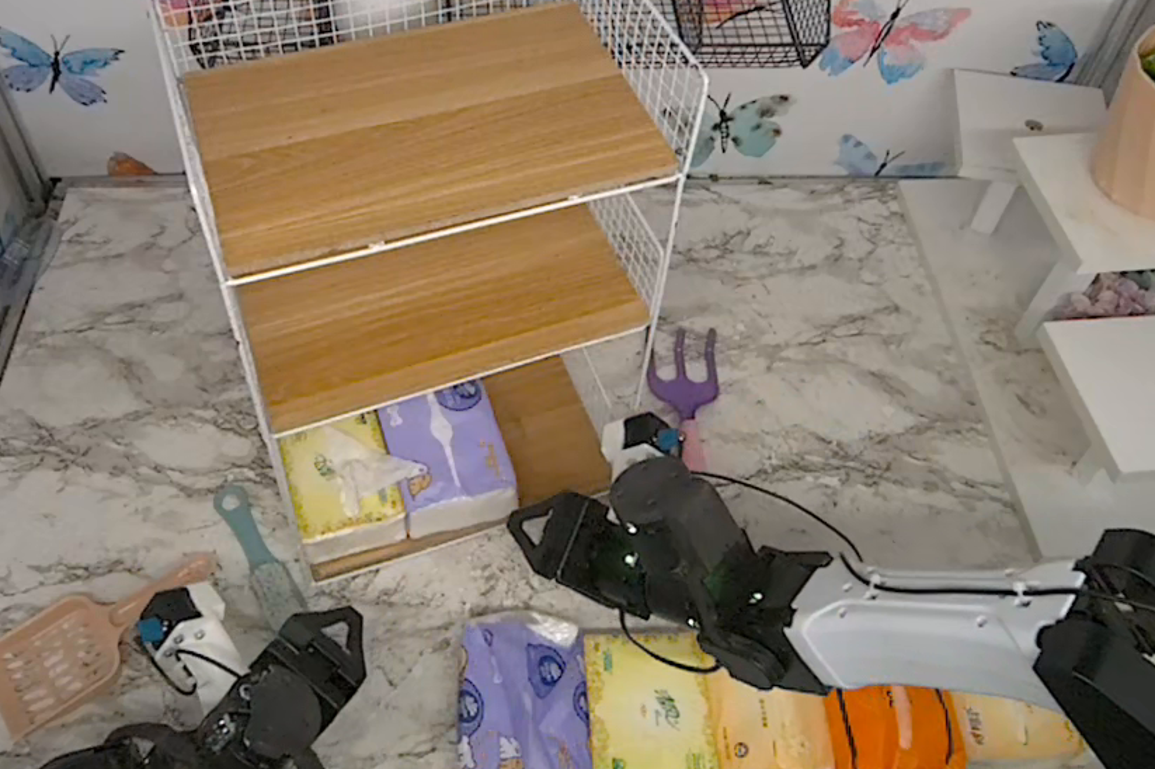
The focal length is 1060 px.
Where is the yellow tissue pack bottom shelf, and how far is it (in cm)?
(345, 476), 90.9 cm
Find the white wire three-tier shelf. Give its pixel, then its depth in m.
(448, 164), 0.672 m
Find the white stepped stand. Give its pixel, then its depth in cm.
(1085, 434), 85.4 cm
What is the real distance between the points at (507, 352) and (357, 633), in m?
0.23
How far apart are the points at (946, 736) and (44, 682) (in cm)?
71.0
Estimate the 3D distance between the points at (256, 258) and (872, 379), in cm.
69.4
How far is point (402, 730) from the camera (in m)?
0.85
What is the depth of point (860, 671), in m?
0.61
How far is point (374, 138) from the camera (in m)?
0.69
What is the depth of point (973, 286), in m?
1.13
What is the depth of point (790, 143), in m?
1.23
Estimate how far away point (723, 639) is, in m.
0.67
